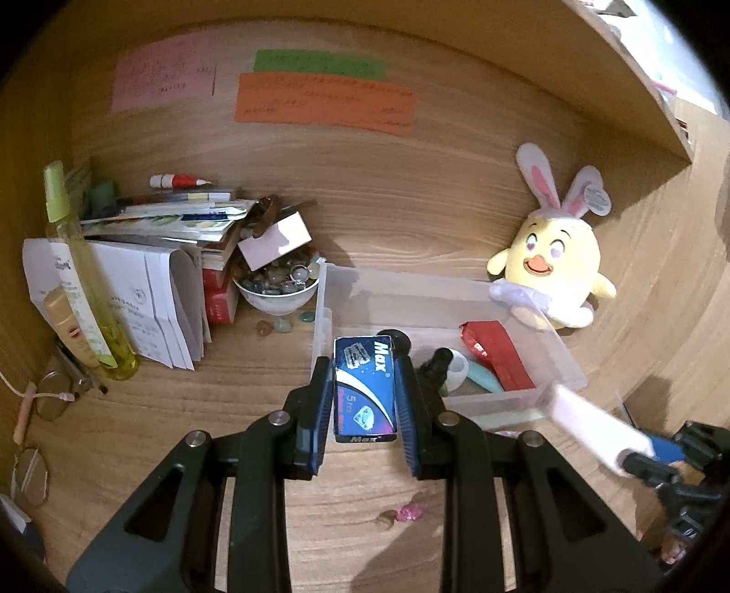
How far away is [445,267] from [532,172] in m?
0.205

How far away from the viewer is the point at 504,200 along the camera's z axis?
0.374m

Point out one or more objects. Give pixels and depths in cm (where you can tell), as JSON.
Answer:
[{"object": "pink candy wrapper", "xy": [408, 513], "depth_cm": 16.4}, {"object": "green spray bottle", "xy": [82, 283]}, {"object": "red packet", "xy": [495, 353], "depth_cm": 28.6}, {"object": "clear plastic bin", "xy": [515, 401]}]

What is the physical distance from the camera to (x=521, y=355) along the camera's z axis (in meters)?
0.307

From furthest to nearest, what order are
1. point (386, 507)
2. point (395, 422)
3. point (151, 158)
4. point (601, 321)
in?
point (601, 321), point (151, 158), point (386, 507), point (395, 422)

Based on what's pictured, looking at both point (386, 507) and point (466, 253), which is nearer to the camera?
point (386, 507)

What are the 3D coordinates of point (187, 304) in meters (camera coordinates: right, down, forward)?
(-0.157, 0.009, 0.213)

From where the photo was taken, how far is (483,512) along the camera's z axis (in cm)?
4.2

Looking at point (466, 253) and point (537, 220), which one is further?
point (466, 253)

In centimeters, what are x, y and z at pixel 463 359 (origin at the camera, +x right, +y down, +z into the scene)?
(10.1, 6.6, 27.0)

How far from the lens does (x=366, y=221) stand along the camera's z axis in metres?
0.357

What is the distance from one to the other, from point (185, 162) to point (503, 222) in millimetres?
456

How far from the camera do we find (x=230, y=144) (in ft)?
0.851

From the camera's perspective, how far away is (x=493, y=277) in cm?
45.1

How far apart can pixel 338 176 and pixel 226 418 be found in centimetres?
28.6

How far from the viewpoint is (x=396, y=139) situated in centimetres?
29.7

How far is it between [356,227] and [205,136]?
22.6 centimetres

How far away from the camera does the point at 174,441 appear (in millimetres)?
172
